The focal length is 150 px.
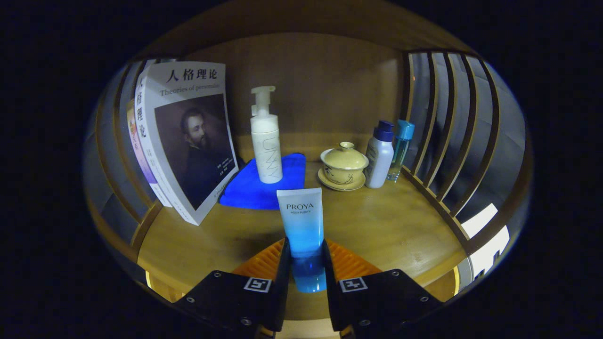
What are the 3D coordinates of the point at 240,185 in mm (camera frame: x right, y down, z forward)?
(-103, 18, 232)

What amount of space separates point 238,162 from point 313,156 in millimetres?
167

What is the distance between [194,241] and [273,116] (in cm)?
23.2

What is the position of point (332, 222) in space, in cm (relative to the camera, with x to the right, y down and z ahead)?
(3.8, 7.4, 20.0)

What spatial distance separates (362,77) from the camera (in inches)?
9.53

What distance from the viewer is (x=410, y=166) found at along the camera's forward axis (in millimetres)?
299

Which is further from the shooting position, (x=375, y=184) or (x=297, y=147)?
(x=297, y=147)

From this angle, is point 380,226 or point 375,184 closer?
point 380,226

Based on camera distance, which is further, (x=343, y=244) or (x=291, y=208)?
(x=343, y=244)

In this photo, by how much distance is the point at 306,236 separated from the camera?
12.4 centimetres

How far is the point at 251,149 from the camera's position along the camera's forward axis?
1.059 feet

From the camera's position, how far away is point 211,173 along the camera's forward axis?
0.691ft

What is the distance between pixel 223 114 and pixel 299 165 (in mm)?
181

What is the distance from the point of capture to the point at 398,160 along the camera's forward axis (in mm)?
265

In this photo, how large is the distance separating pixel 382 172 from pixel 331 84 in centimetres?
21.6

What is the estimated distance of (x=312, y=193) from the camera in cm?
11.5

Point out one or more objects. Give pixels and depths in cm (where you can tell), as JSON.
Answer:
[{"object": "cream lidded cup", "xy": [344, 165], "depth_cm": 22.4}, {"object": "wooden table", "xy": [391, 226], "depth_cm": 18.7}, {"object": "blue cloth", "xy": [264, 188], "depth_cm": 23.2}, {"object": "white pump bottle", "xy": [265, 146], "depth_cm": 21.4}, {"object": "book", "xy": [188, 136], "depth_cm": 15.0}, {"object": "clear teal bottle", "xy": [400, 148]}]

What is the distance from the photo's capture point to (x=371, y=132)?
323mm
